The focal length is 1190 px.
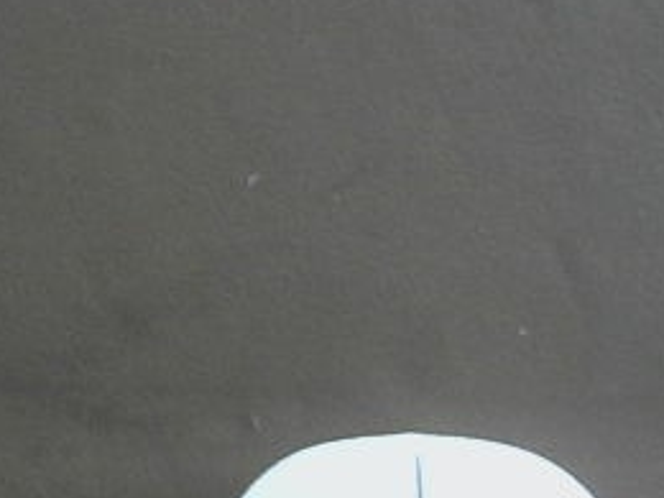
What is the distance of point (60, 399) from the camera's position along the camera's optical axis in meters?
0.165

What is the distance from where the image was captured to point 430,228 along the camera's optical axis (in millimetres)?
167

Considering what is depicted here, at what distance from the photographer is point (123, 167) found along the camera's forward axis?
165 mm

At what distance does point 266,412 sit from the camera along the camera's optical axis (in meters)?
0.166

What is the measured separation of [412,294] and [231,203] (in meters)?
0.028

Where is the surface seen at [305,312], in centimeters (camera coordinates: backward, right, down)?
(-16.6, -0.4, 0.9)

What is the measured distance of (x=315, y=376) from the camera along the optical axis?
6.53 inches

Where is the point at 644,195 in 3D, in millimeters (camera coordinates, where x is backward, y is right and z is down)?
(-168, 44, -8)

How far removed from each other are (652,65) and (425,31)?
3.2 centimetres

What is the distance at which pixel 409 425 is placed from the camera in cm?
16.6

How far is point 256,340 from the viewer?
0.166 meters

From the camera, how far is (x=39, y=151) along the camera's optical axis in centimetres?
16.5

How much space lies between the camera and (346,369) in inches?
6.54

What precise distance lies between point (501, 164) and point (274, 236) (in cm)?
3.3

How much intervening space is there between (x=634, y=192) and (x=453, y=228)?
26mm

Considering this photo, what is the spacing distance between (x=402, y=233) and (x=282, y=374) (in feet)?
0.084

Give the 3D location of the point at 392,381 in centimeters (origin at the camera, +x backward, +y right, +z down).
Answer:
(-16.6, 0.8, 1.8)
